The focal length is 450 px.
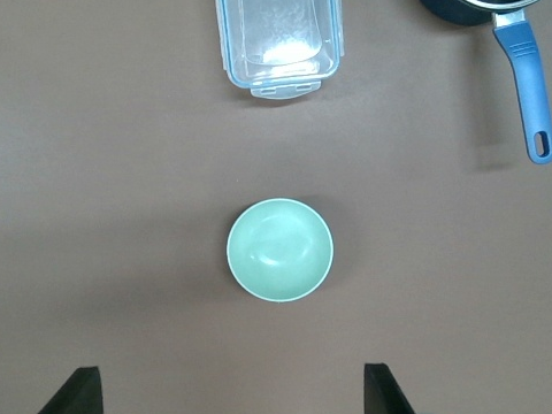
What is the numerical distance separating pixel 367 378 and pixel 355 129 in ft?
1.575

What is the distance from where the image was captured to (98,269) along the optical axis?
2.021 ft

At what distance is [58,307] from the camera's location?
0.623 m

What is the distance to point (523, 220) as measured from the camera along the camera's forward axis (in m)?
0.605

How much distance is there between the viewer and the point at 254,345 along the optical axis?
63.1 cm

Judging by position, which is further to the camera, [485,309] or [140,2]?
[485,309]

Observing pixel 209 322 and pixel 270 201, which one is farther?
pixel 209 322

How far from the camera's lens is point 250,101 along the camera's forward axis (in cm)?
58.6

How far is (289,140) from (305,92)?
7.1 cm

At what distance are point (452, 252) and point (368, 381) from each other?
1.691 feet

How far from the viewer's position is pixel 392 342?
0.628 meters

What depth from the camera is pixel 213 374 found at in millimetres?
636

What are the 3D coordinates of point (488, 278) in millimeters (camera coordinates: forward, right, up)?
(617, 292, -99)

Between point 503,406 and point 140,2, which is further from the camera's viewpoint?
point 503,406

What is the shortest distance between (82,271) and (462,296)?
1.747 ft

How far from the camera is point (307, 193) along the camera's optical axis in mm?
605

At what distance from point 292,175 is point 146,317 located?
0.289m

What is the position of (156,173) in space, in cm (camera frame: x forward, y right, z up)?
(59.8, -16.1, 4.6)

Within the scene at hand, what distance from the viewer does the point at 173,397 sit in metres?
0.640

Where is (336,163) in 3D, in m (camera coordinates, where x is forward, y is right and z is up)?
(0.600, 0.080, 0.057)

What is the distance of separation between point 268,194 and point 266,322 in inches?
7.12
